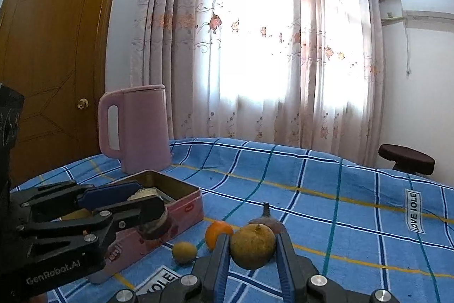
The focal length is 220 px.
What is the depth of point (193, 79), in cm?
101.7
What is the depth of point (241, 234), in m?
0.11
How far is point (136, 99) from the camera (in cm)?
42.0
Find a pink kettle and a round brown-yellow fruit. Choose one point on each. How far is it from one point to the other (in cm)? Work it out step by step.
Pink kettle: at (138, 141), depth: about 45.9 cm
Round brown-yellow fruit: at (253, 243), depth: about 10.9 cm
Difference across the image: about 29.9 cm
Depth difference = 45.9 - 10.9 = 35.0 cm
Straight-line distance = sqrt(difference across the image^2 + depth difference^2) = sqrt(29.9^2 + 35.0^2) = 46.0 cm
